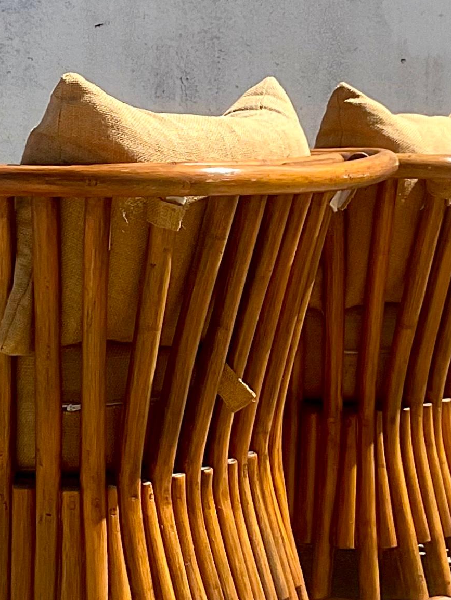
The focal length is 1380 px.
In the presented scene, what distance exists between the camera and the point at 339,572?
2931 mm

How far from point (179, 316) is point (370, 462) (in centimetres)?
76

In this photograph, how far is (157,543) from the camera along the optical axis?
2.06 meters

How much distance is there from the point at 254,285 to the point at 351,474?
69 centimetres

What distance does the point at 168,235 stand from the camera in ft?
6.34

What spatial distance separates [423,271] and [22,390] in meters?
0.92

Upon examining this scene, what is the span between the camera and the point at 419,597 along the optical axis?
8.77 ft

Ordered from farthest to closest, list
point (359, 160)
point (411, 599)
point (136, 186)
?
point (411, 599)
point (359, 160)
point (136, 186)

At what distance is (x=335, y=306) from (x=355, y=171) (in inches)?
21.2

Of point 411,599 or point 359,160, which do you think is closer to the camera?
point 359,160

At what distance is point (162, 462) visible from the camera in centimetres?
207

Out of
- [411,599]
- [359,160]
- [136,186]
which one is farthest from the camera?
[411,599]

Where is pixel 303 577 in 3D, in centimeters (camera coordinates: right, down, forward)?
(14, 50, 256)

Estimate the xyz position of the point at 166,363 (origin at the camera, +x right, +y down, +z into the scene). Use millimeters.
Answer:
(-88, 94, 2064)

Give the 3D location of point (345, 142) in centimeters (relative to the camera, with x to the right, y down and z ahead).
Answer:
(22, -29, 258)

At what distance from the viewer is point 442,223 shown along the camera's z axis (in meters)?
2.66

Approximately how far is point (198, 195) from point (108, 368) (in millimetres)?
307

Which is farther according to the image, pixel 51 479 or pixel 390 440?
pixel 390 440

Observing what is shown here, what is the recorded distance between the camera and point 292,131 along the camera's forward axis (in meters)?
2.26

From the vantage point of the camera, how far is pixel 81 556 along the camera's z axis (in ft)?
6.57

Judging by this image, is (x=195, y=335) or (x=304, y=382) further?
(x=304, y=382)

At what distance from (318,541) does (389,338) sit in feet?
1.34

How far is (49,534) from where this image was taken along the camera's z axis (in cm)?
201
